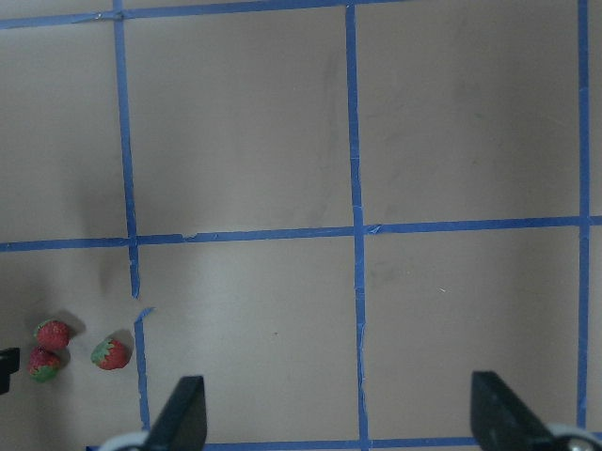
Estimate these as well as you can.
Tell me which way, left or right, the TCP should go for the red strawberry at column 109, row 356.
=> Left
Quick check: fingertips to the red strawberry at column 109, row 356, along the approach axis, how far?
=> 0.284 m
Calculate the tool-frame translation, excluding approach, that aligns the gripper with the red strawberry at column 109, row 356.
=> Left by 0.217 m, down by 0.108 m
